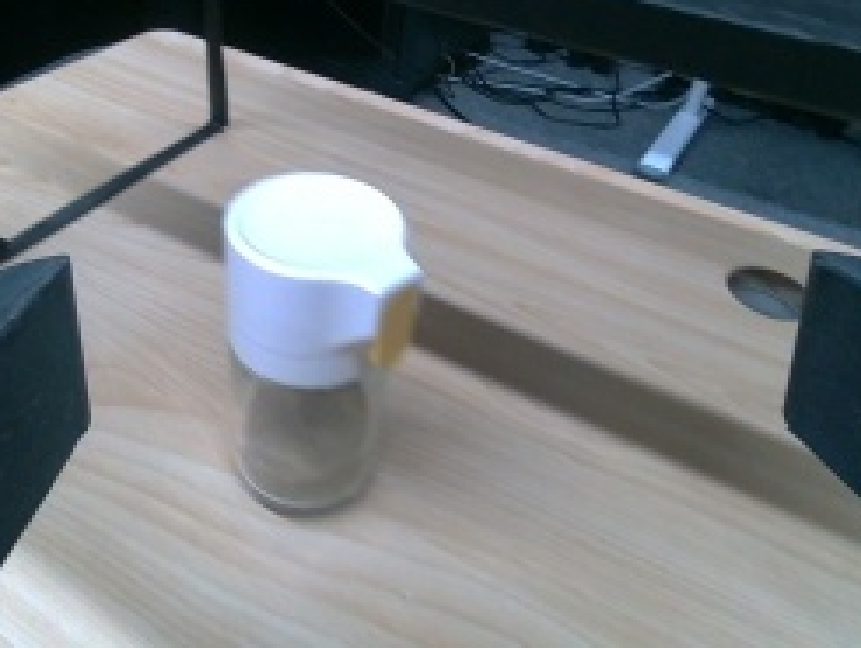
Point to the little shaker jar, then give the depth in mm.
column 316, row 338, 233mm
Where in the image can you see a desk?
column 600, row 506
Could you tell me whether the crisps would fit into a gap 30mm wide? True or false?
Not in frame
